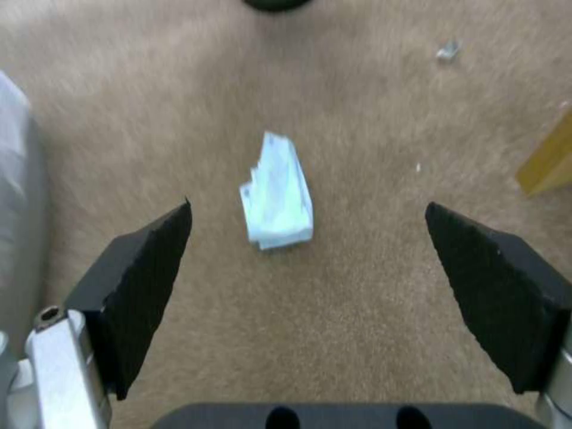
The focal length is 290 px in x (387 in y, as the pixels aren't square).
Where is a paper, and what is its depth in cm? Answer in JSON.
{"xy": [276, 196], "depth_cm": 29.6}
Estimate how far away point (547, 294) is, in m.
0.071
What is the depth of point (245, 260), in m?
0.307
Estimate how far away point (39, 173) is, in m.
0.342
